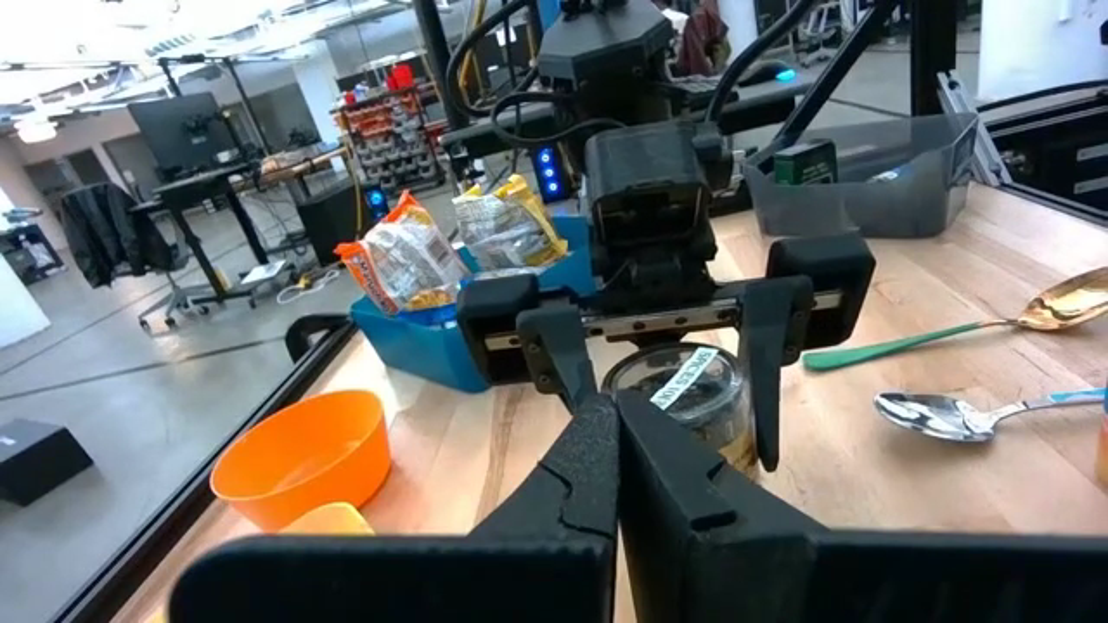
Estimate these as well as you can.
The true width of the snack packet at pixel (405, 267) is 9.7 centimetres.
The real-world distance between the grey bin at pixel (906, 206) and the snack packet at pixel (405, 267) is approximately 47.2 centimetres.
